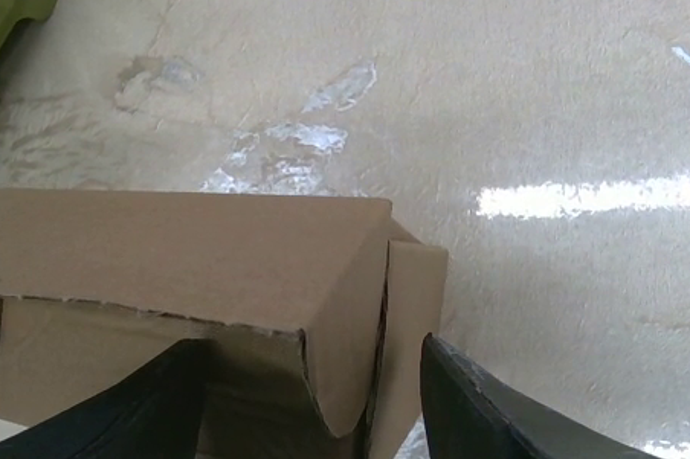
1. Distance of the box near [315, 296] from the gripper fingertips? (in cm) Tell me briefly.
The box near [315, 296] lies roughly 4.4 centimetres from the fingertips.
